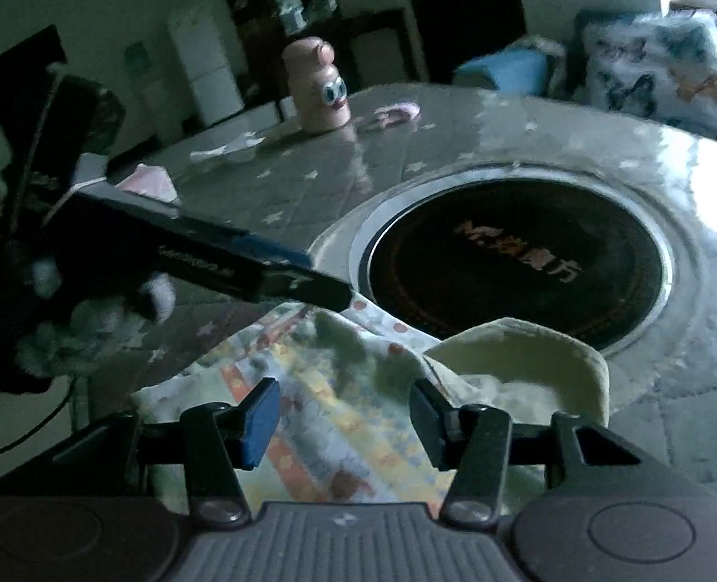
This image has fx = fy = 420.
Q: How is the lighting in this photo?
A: Dim, with a bright glare at right
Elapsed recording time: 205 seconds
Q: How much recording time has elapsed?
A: The elapsed recording time is 205 seconds.
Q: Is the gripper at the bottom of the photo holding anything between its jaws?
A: Nothing clearly gripped; jaws are open
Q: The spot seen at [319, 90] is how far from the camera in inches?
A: 23.6
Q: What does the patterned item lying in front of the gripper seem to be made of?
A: Soft fabric
